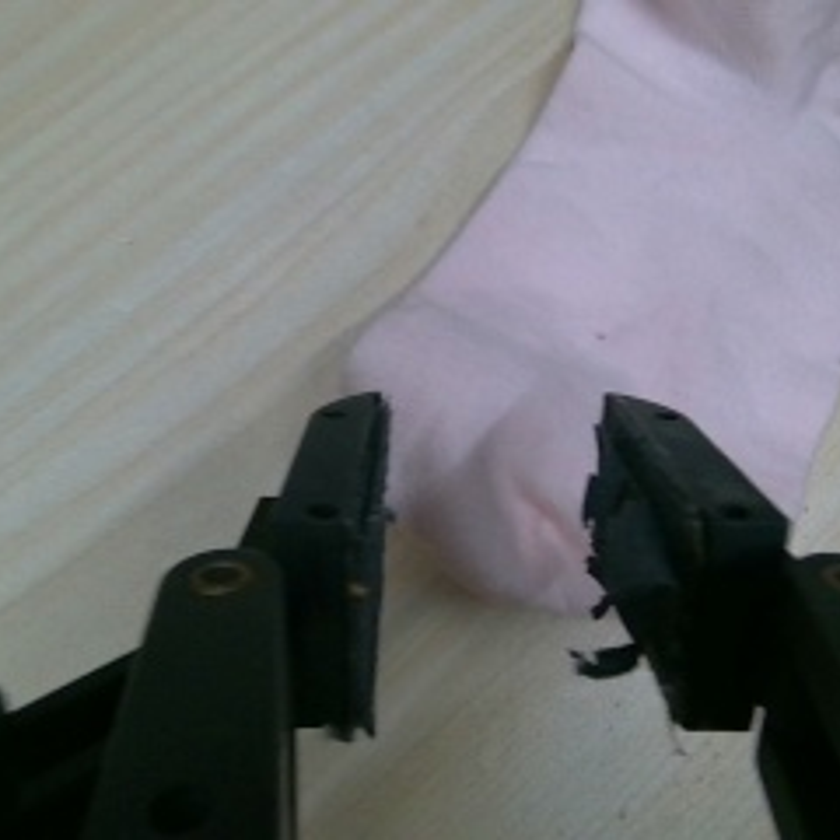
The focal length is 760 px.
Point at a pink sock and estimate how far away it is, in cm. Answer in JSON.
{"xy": [677, 264], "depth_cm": 15.3}
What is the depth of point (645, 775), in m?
0.135
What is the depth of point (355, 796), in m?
0.130
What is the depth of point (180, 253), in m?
0.147
